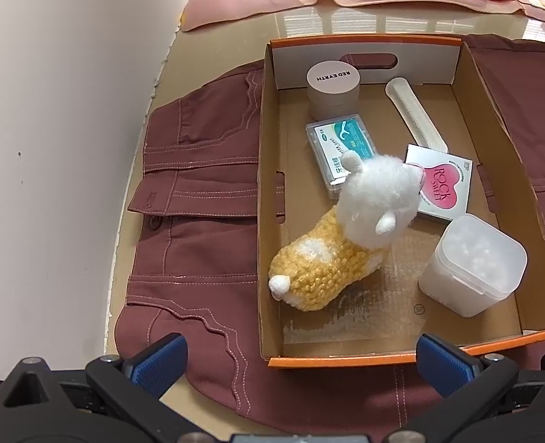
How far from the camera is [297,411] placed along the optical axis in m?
0.255

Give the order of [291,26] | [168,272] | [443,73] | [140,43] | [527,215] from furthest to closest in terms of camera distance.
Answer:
[291,26]
[140,43]
[443,73]
[168,272]
[527,215]

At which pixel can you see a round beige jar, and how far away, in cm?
[333, 85], 34.4 cm

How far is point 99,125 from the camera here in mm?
347

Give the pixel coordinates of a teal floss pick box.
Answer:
[342,143]

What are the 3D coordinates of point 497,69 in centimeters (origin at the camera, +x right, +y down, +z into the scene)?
(30.2, -21.7, 39.5)

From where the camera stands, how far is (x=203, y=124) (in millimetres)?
401

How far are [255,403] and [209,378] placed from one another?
0.138 feet

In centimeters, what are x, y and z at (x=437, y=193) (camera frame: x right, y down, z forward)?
(14.9, -2.7, 30.4)

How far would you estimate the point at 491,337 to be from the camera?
259 millimetres

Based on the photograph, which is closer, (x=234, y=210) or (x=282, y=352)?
(x=282, y=352)

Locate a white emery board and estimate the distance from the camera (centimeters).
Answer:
(417, 119), 35.5 centimeters

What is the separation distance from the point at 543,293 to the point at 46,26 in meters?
0.478

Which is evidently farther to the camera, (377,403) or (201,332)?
(201,332)

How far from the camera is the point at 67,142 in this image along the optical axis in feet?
0.961

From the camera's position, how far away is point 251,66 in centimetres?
43.6

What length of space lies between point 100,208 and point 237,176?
0.148 meters

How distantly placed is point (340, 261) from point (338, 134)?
0.487ft

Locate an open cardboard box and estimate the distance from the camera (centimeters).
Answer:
(537, 223), 23.6 centimeters

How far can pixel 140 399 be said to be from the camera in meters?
0.071

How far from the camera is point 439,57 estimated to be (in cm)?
36.0
